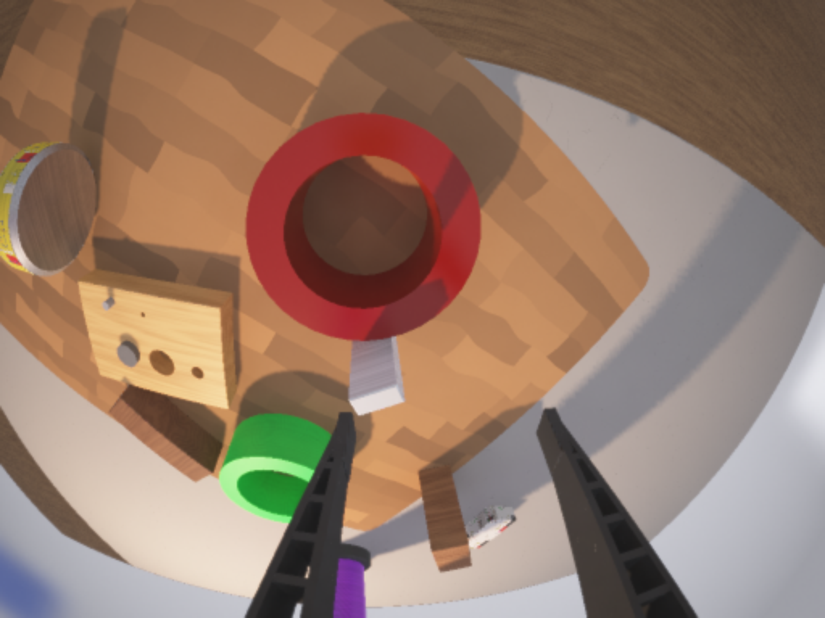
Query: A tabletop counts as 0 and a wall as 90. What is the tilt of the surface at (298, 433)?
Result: Around 90°
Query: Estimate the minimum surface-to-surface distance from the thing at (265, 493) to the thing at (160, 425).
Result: Around 0.4in
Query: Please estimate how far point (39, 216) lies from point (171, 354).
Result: Around 5.3in
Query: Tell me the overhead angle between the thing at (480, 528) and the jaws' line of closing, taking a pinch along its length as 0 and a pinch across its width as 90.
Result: Around 63°
